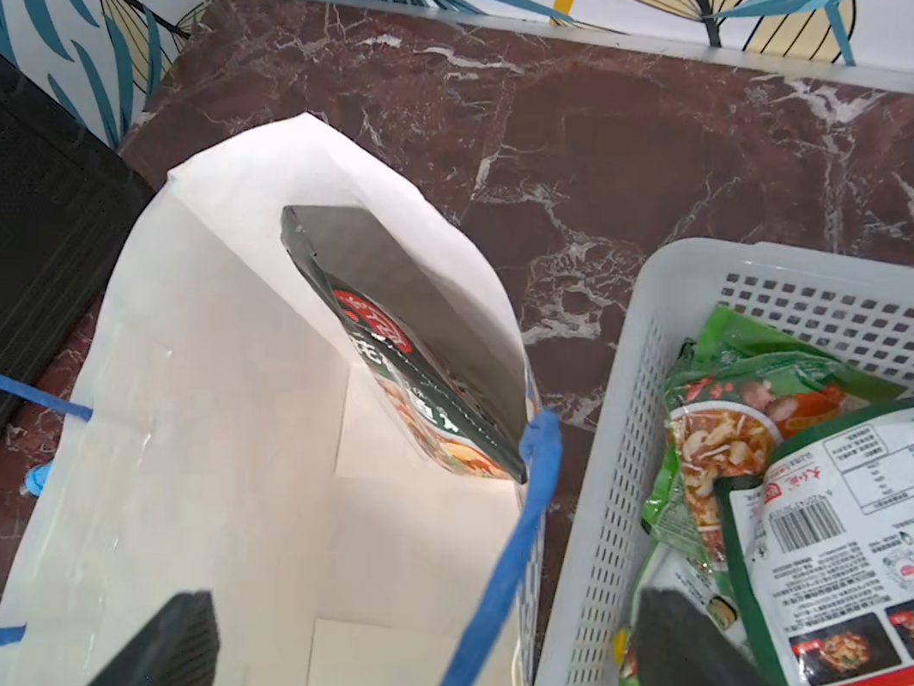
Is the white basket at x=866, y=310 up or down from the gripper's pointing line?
down
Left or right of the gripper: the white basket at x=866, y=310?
right
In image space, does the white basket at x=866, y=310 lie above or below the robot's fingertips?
above
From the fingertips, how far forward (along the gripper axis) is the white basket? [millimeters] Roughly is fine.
243 mm
